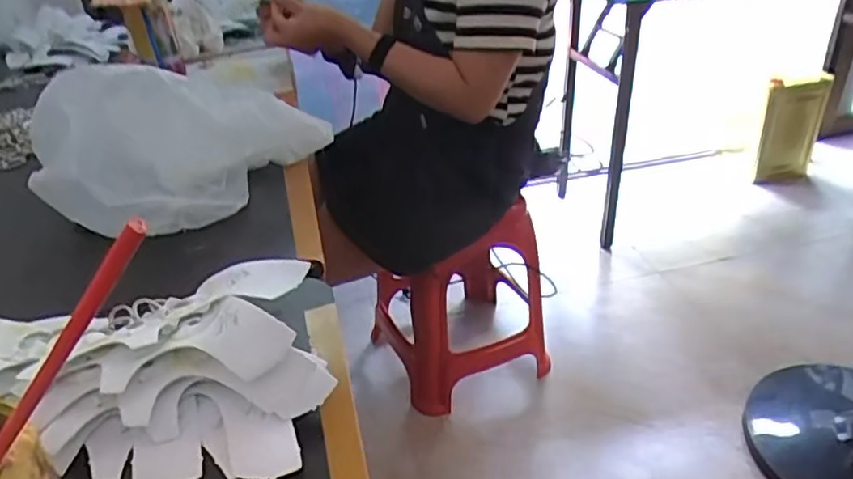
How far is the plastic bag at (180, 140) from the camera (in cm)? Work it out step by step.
Edge pixels: (29, 138), (332, 138)
Physical size ≈ 29.8 cm
Apparent size = 332 - 29 = 303 px
Focal length ≈ 620 px
Depth = focal length * physical size / apparent size = 620 * 29.8 / 303 = 61.0 cm
